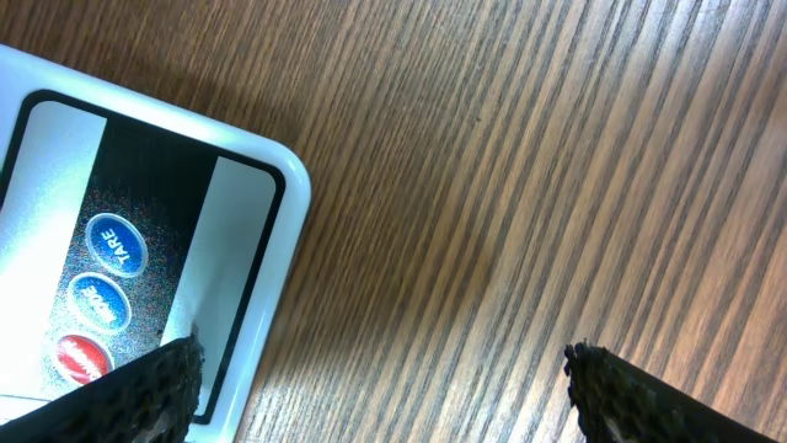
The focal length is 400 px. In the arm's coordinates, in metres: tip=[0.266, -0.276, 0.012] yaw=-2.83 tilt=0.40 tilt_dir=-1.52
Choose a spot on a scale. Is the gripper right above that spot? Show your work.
Scale: pixel (154, 198)
Going straight down, the gripper lands at: (382, 328)
Offset right in the picture ≈ -0.054 m
Offset up in the picture ≈ 0.040 m
Picture right, in the arm's axes = (cos(yaw), sin(yaw)) = (cos(-2.83), sin(-2.83)) = (-0.952, -0.307)
Picture up, in the arm's axes = (-sin(yaw), cos(yaw)) = (0.307, -0.952)
Move = offset right * picture right + offset up * picture up = -0.054 * (-0.952, -0.307) + 0.040 * (0.307, -0.952) = (0.064, -0.022) m
New position = tip + move = (0.266, -0.276) + (0.064, -0.022) = (0.330, -0.298) m
Distance to move = sqrt(0.064^2 + (-0.022)^2) = 0.068 m
Lined up (within 0.02 m)? 0.068 >= 0.02, so no
